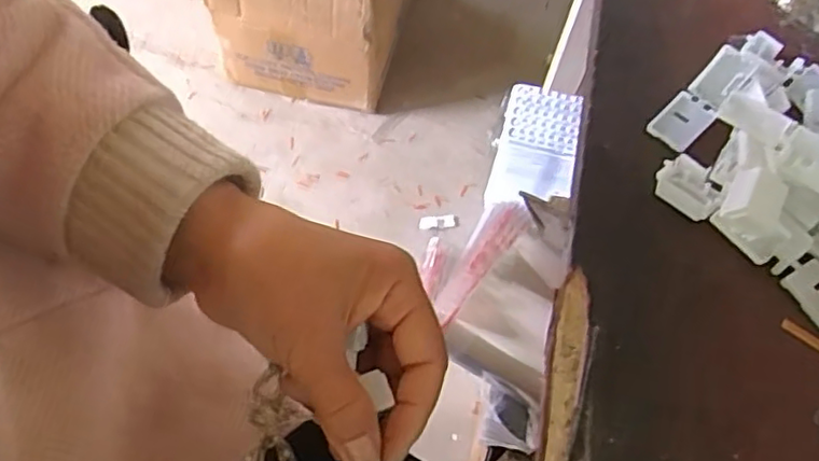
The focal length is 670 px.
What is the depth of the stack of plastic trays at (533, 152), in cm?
84.0
